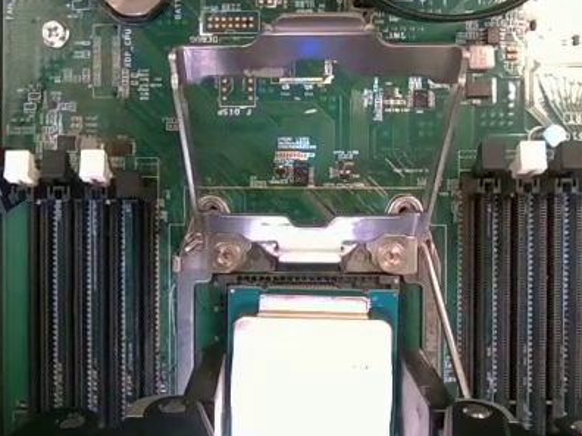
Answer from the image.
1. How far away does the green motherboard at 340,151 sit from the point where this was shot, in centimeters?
about 16.8 cm
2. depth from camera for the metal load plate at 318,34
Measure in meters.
about 0.113 m
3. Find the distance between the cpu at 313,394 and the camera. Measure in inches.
about 5.7 in
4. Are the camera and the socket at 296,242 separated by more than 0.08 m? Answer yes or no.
yes
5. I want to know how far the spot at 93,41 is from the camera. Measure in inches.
about 6.6 in
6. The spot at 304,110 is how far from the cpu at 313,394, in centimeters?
about 7.8 cm
